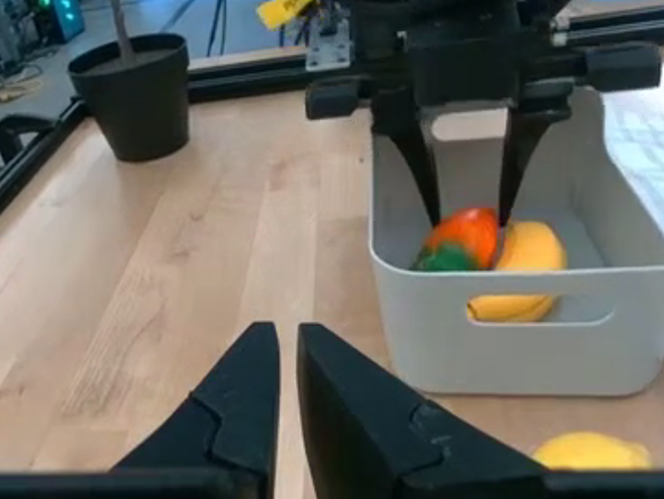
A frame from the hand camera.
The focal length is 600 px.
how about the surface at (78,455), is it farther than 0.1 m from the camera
yes
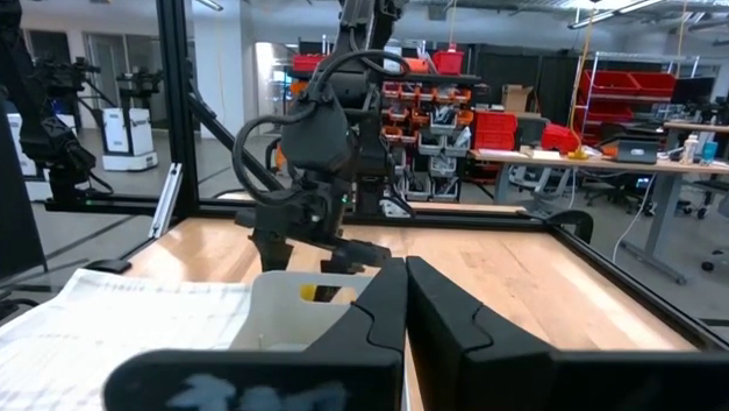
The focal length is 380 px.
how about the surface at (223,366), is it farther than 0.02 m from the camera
yes
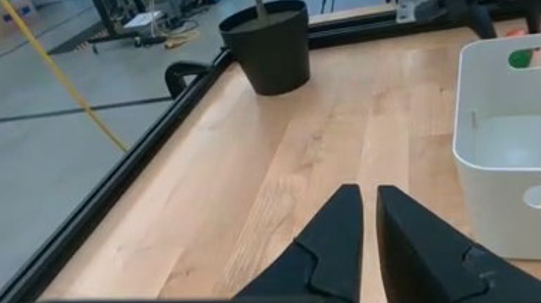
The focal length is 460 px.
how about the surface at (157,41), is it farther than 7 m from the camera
no
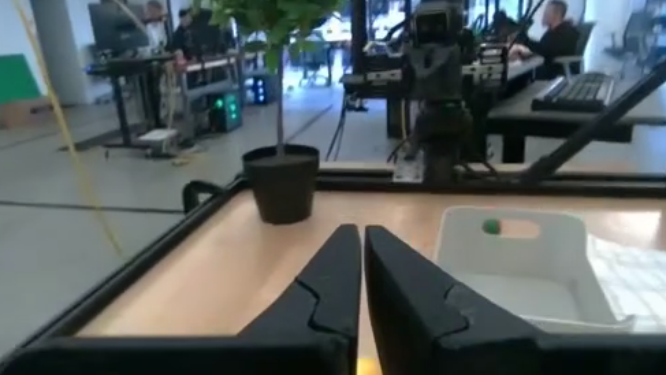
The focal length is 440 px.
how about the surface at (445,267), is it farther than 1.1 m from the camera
no
